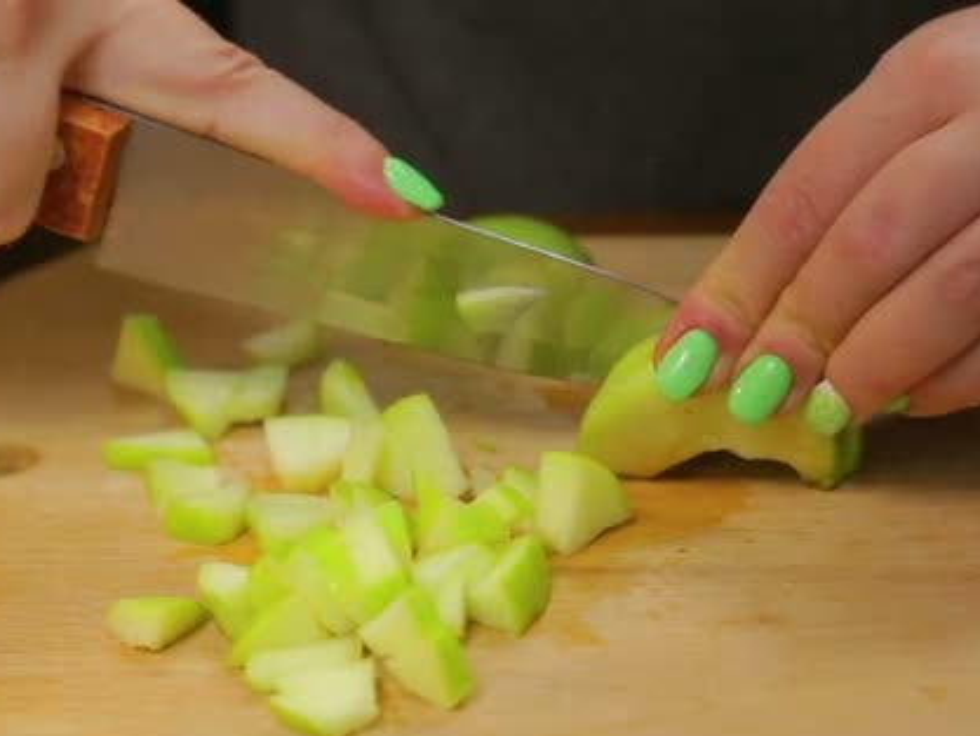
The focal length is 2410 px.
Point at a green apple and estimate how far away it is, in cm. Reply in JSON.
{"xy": [699, 431], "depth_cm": 62.2}
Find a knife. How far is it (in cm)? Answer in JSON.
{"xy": [327, 252], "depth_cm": 65.0}
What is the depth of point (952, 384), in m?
0.597
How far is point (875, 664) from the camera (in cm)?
56.0
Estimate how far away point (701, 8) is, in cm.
73.7
